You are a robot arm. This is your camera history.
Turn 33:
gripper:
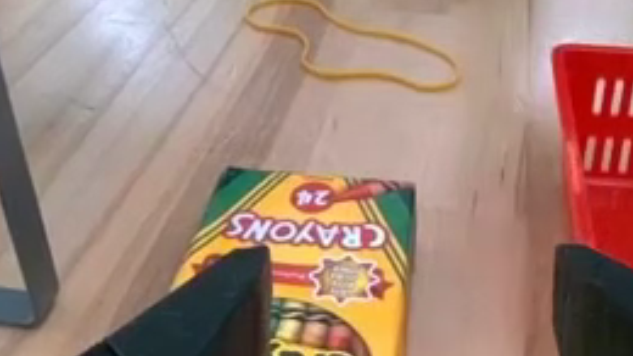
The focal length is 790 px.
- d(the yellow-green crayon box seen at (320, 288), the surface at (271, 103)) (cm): 15.7
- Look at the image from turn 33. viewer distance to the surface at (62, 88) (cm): 40.6
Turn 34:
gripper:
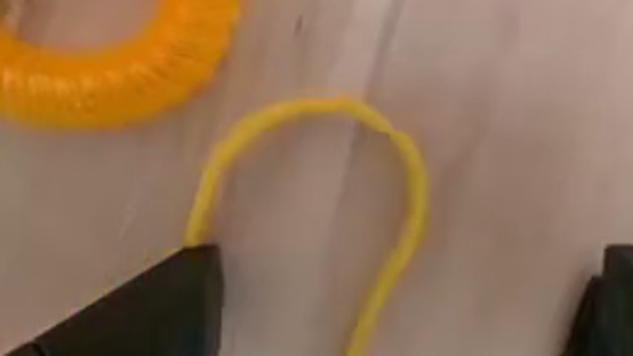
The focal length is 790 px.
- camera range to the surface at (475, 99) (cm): 10.8
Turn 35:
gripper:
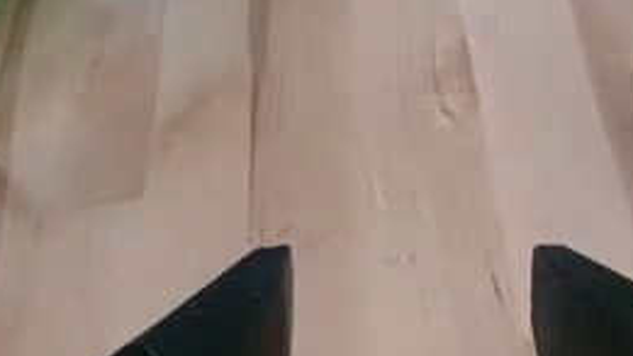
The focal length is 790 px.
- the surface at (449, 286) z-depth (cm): 26.1
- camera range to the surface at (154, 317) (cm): 29.3
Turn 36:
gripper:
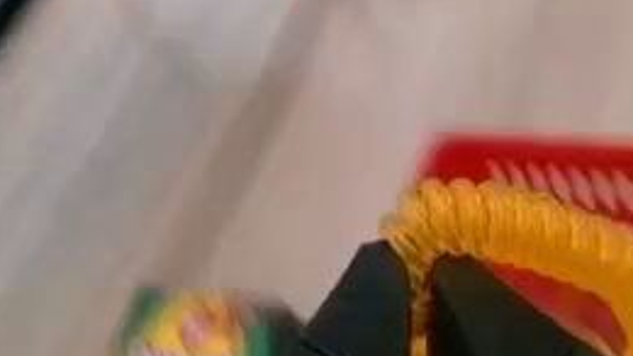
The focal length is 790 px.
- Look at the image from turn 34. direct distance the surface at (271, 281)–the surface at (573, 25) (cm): 5.5
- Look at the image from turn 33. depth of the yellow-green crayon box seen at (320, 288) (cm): 24.8
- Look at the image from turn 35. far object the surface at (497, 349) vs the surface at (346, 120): surface at (346, 120)
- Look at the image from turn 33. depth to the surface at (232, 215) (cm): 27.8
